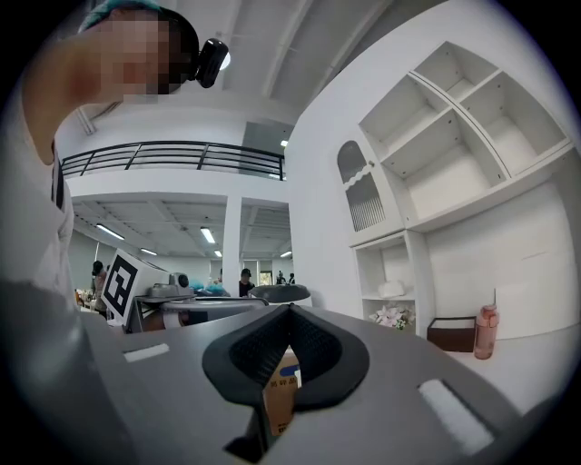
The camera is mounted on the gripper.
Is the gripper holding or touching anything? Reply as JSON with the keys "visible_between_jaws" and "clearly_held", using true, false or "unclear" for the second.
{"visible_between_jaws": "brown cardboard-like box", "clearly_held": "unclear"}
How far are the surface at <277, 128> and the surface at <290, 161> from each other? In feet, please. Digits only.
5
So how far away from us is the surface at <216, 134> in this picture? In feet, please. Digits only.
8
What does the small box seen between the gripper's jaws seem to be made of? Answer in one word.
Cardboard
I'm wondering how far the surface at <258, 320> is from the spot @ <392, 290>. In feet, please. Digits only.
2
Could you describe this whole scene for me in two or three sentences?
This is a fisheye view of a bright indoor space with white walls, a high ceiling and a black-railed balcony. A person with a blurred face leans in at the upper left, and a white shelving unit stands on the right with a pinkish bottle, a dark box and some flowers. Black gripper jaws are at the bottom centre, and a few people can be seen in the background.
